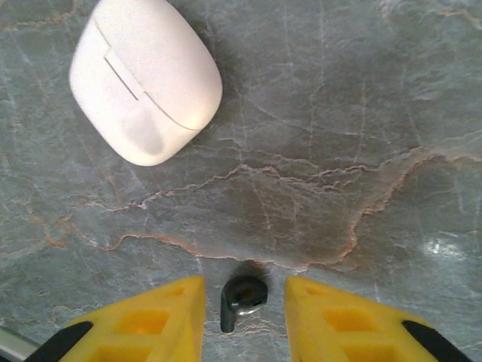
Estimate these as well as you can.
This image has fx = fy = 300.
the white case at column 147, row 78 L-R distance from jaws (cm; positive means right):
-2.7
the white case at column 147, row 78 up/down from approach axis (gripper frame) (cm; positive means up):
6.2
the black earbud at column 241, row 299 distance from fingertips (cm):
1.7
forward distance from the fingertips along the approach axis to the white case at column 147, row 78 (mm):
16
